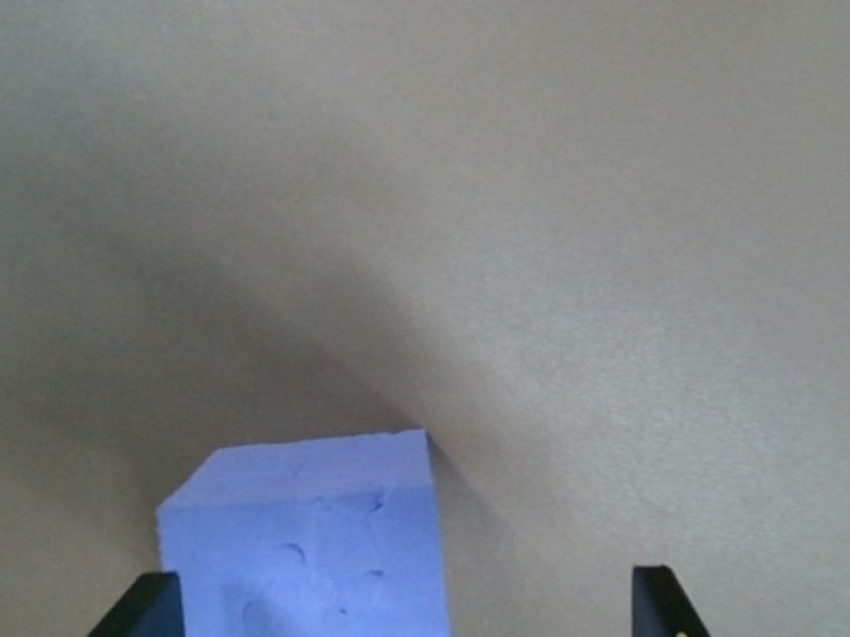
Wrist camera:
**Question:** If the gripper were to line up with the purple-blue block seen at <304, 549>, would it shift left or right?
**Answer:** left

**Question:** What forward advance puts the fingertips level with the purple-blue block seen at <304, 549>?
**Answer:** 1.1 cm

